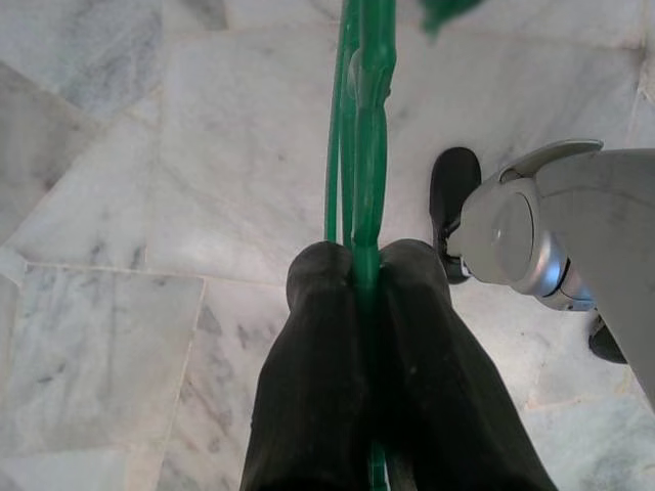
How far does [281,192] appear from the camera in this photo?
2.057ft

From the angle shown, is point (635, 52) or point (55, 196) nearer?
point (635, 52)

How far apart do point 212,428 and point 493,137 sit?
640mm

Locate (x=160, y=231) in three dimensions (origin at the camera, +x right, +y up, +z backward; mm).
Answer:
(-269, 26, -652)

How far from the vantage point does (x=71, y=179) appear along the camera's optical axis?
65.3 centimetres

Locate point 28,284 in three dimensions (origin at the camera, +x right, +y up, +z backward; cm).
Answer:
(-50.8, -6.1, -68.7)

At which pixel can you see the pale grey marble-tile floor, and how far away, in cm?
[113, 185], 64.8 cm

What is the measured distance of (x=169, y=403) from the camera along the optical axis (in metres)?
0.691

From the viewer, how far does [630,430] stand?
63.5 centimetres

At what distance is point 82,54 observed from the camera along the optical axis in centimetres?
62.7

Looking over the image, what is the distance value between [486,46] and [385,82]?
593 millimetres

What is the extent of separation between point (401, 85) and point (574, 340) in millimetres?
457

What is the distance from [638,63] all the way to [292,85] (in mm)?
476

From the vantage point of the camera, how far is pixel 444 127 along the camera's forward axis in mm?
590

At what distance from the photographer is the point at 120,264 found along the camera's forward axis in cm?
66.5

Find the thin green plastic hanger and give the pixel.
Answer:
[361,124]

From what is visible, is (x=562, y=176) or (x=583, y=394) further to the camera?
(x=583, y=394)

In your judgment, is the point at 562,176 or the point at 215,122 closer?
the point at 562,176

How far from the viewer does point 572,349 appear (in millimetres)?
620
